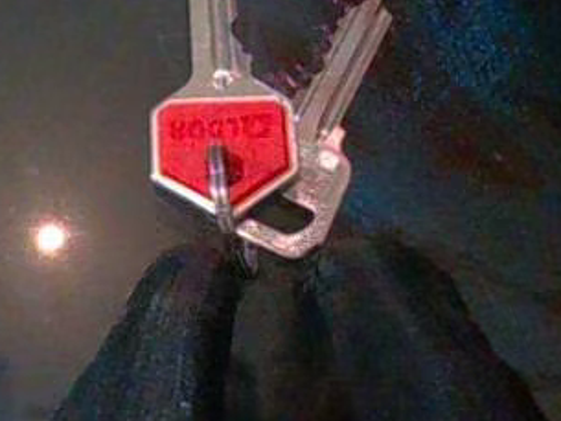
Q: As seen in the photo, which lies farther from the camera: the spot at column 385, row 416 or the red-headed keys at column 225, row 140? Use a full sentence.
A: Checking the spot at column 385, row 416 against the red-headed keys at column 225, row 140, the farther from the camera turns out to be the red-headed keys at column 225, row 140.
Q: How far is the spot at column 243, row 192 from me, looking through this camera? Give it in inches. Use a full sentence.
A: Looking through the camera, the spot at column 243, row 192 is about 4.2 in away.
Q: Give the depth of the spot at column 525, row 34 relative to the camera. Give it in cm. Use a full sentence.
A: Relative to the camera, the spot at column 525, row 34 sits at a depth of 14.4 cm.
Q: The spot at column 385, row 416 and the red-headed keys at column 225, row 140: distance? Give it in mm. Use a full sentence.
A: The distance of the spot at column 385, row 416 from the red-headed keys at column 225, row 140 is about 50 mm.
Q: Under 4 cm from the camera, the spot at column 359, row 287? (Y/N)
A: N.
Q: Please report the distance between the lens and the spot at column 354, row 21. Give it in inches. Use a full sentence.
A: The spot at column 354, row 21 is at a depth of 5.3 in.
